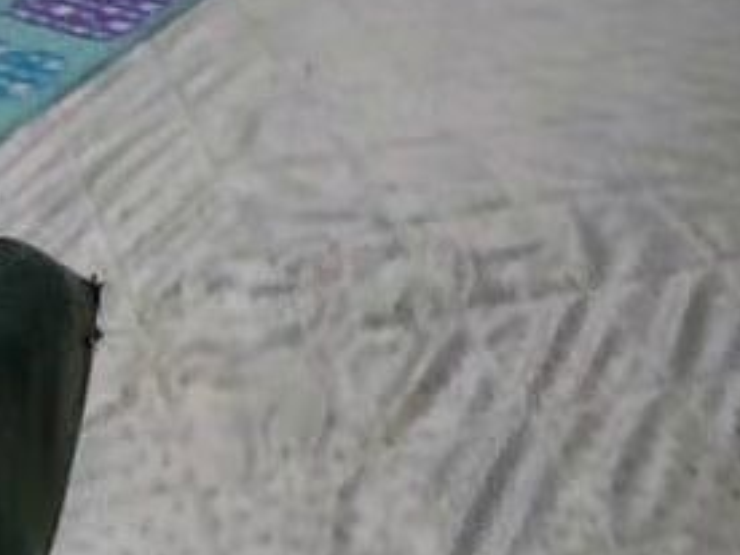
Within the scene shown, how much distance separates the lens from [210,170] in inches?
31.02

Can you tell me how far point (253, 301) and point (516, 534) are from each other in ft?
0.738

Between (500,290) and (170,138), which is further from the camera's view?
(170,138)

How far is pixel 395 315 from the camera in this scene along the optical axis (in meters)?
0.676

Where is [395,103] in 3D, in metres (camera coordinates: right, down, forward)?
(0.020, -0.139, 0.875)

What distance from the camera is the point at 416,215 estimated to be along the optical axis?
0.758m

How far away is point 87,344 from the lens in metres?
0.101

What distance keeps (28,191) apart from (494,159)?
1.107ft

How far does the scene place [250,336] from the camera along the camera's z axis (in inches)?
25.77

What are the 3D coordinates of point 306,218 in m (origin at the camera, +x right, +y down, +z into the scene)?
(-0.044, -0.040, 0.749)

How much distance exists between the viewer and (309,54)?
93.3 centimetres

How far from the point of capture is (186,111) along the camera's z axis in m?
0.849

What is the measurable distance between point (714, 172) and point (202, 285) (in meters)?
0.396

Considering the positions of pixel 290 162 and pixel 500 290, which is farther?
pixel 290 162

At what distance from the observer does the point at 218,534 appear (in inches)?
21.33

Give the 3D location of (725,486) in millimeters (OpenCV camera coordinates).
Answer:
(187, 111, 582)

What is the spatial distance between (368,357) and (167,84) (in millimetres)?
352

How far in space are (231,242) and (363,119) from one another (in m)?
0.186

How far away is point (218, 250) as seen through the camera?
71.6cm

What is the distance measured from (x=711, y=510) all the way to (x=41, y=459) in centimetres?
53.0

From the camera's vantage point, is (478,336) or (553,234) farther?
(553,234)
